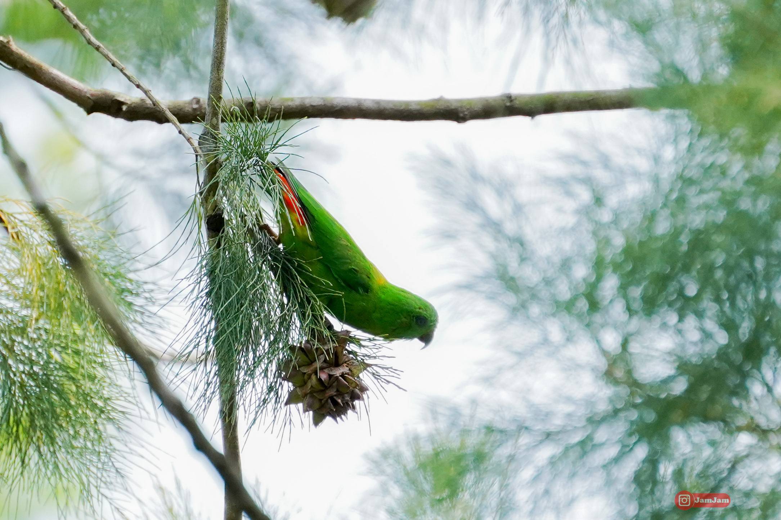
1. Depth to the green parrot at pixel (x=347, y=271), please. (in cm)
around 54.5 centimeters
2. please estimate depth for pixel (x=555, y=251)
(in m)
around 0.545 meters
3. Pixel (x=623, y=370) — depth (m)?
around 0.490 meters
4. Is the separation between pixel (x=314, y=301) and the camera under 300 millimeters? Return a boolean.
false
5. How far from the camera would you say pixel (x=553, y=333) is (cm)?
around 53.7 centimeters
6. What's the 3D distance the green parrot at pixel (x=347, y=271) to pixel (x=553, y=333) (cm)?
around 11.4 centimeters
